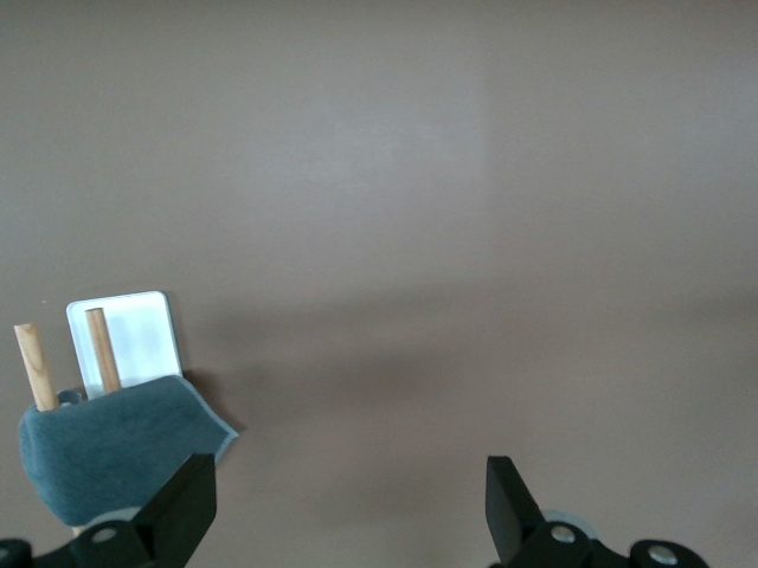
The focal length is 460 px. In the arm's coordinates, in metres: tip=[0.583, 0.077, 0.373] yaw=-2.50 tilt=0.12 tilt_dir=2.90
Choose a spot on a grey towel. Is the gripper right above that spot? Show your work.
Grey towel: at (98, 456)
Where the gripper would land: (349, 285)
Error right in the picture ≈ -0.232 m
Error up in the picture ≈ -0.129 m
Picture right, in the arm's axes = (cos(yaw), sin(yaw)) = (cos(-2.50), sin(-2.50)) = (-0.801, -0.598)
Picture up, in the arm's axes = (-sin(yaw), cos(yaw)) = (0.598, -0.801)
Move = error right · picture right + error up · picture up = -0.232 · (-0.801, -0.598) + (-0.129) · (0.598, -0.801) = (0.109, 0.242) m
Goal = tip + move = (0.583, 0.077) + (0.109, 0.242) = (0.692, 0.319) m
Length of the move = √(0.109² + 0.242²) = 0.265 m
Lined up (within 0.02 m)? 0.265 ≥ 0.02, so no
